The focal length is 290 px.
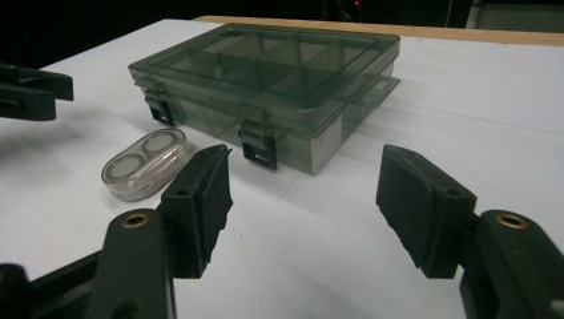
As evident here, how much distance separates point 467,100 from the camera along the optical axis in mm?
228

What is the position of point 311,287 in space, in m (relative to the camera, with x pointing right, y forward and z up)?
(0.014, 0.133, -0.059)

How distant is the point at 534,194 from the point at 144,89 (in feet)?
0.945

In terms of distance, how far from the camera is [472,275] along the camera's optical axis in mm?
68

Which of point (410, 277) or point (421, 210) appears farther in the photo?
point (410, 277)

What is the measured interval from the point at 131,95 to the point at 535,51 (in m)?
0.418

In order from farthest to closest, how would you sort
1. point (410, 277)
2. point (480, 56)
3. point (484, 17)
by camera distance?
point (484, 17)
point (480, 56)
point (410, 277)

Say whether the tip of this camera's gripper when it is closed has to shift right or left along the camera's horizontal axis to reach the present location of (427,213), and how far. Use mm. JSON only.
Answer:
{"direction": "right", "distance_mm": 29}

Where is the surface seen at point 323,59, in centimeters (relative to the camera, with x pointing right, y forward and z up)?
(3.5, 23.6, 8.2)

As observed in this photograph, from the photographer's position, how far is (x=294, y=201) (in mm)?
174

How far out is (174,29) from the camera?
0.524m

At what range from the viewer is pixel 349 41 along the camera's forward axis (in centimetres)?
24.8

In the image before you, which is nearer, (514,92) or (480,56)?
(514,92)

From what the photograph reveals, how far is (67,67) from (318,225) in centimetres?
48.7

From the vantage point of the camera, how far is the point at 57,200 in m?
0.205

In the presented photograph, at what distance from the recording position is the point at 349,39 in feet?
0.811

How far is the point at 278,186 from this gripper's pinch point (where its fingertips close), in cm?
7.4

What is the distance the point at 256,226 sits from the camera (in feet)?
0.537

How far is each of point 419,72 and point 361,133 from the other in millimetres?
113

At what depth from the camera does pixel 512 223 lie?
0.066 m

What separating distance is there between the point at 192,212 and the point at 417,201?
0.199 feet

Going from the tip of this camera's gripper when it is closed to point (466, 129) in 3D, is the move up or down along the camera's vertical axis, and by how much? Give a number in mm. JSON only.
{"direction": "up", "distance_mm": 27}

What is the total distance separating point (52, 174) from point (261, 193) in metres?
0.178

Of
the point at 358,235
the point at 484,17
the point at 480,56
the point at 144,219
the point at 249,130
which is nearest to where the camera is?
the point at 144,219

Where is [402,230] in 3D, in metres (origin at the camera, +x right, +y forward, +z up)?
(0.037, 0.089, -0.022)

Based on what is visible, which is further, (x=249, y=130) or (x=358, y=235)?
(x=249, y=130)

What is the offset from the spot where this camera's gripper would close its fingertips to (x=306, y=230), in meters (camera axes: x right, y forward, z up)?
(0.005, 0.044, -0.032)
